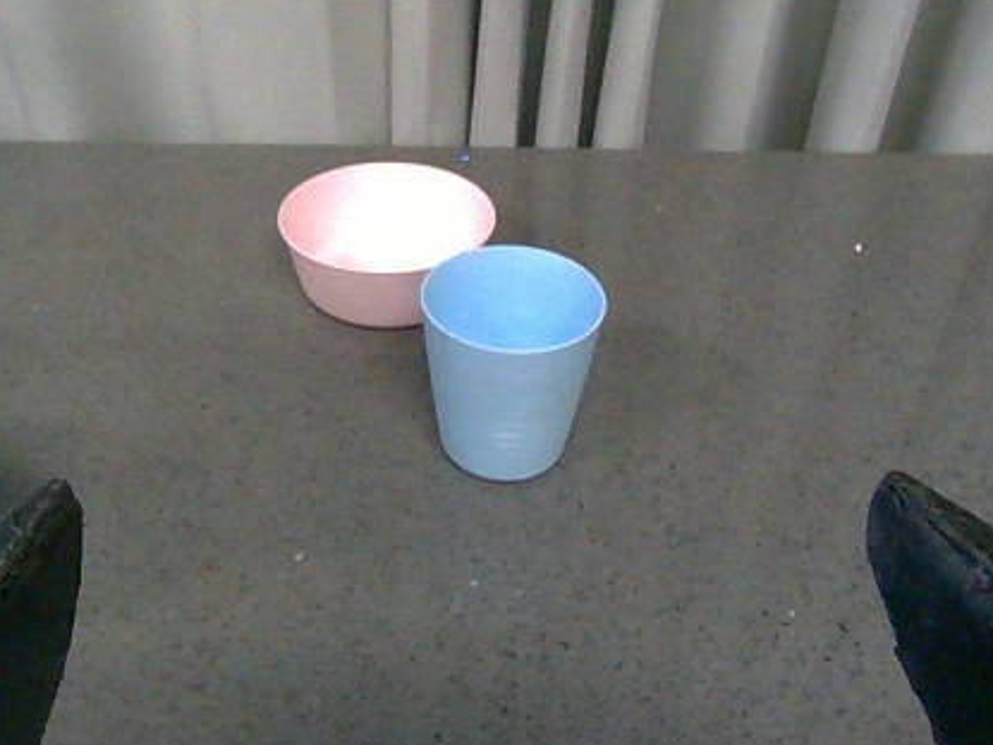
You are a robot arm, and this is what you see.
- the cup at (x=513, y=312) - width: 2.6 in
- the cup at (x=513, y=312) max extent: 4.0 in
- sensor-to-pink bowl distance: 22.7 in
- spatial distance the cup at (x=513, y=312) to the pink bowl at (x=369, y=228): 6.4 in
